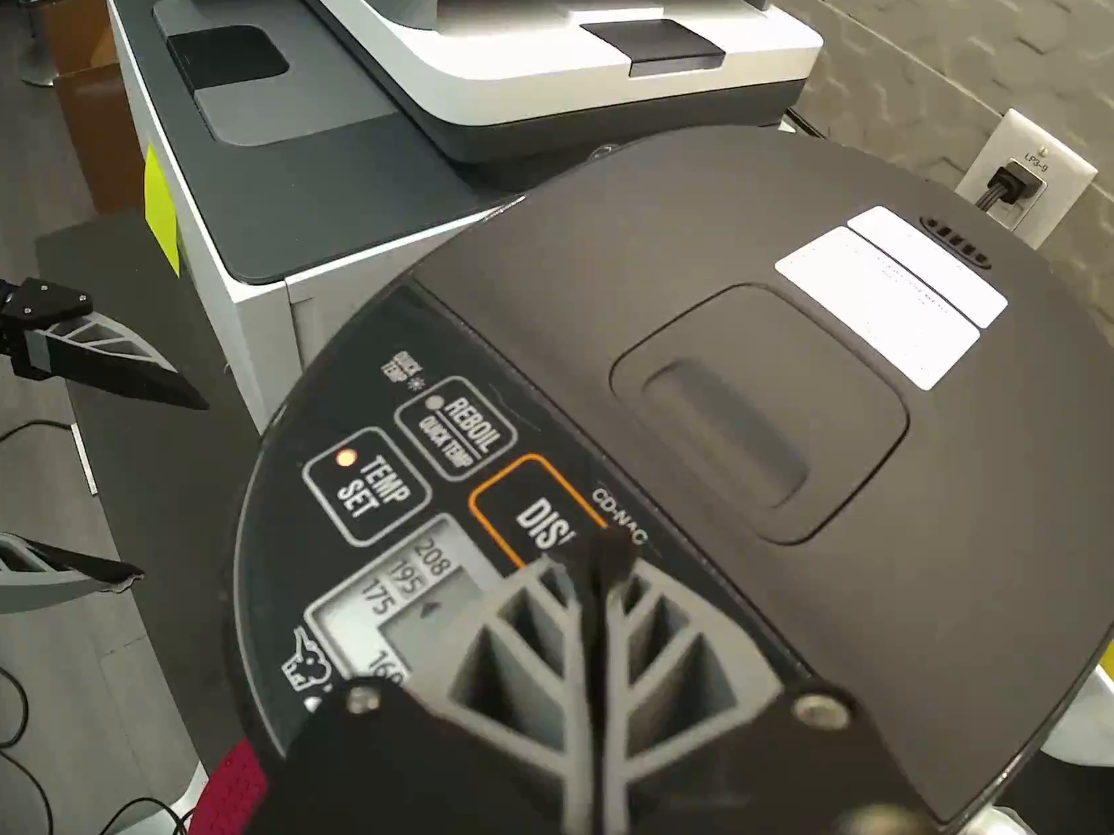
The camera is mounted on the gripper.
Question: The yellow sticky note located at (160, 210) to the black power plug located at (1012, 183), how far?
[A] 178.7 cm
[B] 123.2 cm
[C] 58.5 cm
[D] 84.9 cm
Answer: [C] 58.5 cm

